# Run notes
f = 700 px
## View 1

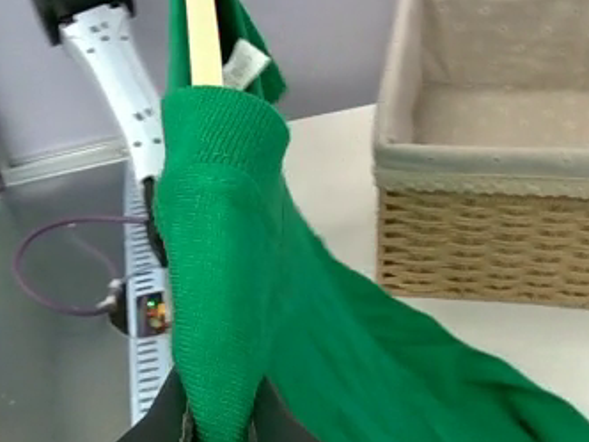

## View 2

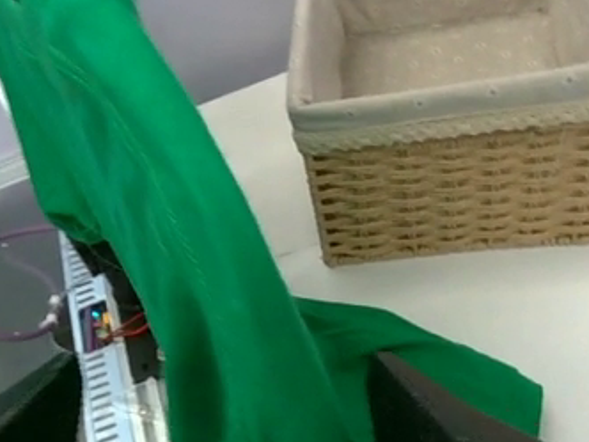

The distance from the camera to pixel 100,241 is 0.538 m.
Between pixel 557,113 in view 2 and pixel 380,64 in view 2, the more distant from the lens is pixel 380,64 in view 2.
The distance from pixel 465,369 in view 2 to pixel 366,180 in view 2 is 0.162 m.
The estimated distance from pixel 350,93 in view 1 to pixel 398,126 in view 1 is 0.341 m.
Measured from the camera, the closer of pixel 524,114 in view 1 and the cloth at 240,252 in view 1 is the cloth at 240,252 in view 1.
